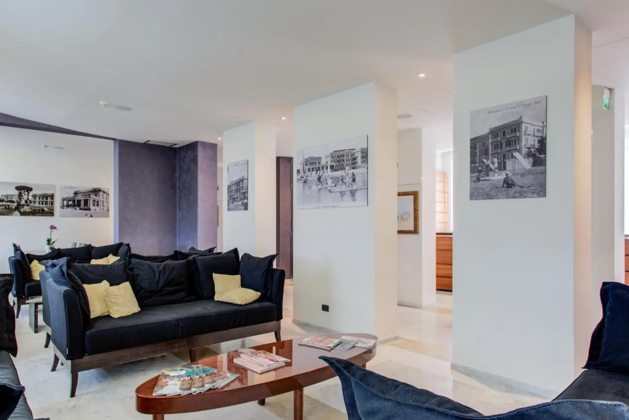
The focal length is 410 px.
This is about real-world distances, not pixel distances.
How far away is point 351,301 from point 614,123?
3.52 metres

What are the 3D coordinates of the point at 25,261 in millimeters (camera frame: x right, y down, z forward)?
(-3846, 677, 5174)

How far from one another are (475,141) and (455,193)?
47 cm

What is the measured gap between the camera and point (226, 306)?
3.89m

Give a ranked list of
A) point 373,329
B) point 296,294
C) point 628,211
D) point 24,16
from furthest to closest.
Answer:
point 628,211
point 296,294
point 373,329
point 24,16

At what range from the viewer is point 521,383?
3278 mm

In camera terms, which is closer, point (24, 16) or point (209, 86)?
point (24, 16)

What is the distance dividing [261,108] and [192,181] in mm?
3078

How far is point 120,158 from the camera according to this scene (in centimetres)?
758

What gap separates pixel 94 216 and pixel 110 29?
6170 mm

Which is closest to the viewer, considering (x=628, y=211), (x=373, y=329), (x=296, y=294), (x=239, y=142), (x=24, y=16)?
(x=24, y=16)

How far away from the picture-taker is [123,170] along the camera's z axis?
300 inches

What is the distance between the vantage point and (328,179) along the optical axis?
16.0ft

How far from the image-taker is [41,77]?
4446mm

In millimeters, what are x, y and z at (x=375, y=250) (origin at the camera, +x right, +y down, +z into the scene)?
(620, 434, 4389)

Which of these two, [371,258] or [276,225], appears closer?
[371,258]

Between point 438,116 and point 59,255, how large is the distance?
566 cm

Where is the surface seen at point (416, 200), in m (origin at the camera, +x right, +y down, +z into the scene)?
(1.58, -0.14, 6.72)

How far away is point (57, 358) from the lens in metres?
3.26

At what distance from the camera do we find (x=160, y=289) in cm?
395

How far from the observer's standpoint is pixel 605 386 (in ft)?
6.84

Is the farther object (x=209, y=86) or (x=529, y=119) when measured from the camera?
(x=209, y=86)

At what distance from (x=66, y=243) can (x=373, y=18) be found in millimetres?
7598
